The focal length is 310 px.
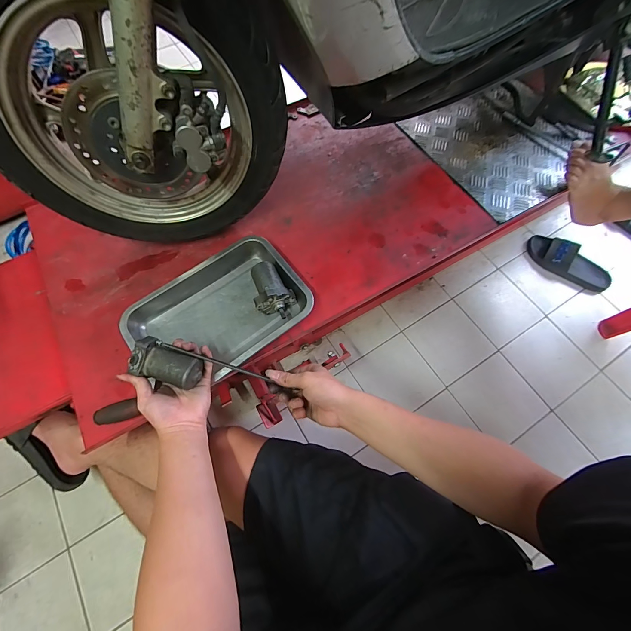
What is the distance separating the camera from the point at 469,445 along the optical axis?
1.220 feet

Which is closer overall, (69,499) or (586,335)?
(69,499)

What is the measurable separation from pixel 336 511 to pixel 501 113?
3.115 ft

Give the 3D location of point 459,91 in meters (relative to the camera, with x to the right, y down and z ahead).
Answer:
(0.229, -0.357, 0.497)

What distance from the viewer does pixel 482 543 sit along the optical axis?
0.37m

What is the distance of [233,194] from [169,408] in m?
0.39

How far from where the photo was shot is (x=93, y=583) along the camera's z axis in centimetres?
71.5

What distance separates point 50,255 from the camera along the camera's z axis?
0.67 metres

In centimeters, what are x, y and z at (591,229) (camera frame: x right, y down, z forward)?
(86.0, -26.7, 97.3)

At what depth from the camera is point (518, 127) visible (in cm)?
75.8

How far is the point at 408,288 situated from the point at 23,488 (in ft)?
3.81

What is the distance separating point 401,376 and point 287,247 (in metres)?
0.47

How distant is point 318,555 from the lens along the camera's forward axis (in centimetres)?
40.1

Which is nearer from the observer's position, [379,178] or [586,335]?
[379,178]

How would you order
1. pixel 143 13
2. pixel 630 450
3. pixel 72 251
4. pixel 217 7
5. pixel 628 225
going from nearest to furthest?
1. pixel 143 13
2. pixel 217 7
3. pixel 72 251
4. pixel 630 450
5. pixel 628 225

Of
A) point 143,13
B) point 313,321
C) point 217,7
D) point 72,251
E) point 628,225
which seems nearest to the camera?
point 143,13

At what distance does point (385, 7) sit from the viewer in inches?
12.25

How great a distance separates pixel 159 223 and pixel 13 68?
260 mm

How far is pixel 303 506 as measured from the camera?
0.43 metres

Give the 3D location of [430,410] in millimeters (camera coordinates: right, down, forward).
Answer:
(305, 251, 826)

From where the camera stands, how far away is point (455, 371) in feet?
2.85

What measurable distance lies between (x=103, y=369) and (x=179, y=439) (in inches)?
9.83

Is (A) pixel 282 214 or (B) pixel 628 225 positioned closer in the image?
(A) pixel 282 214
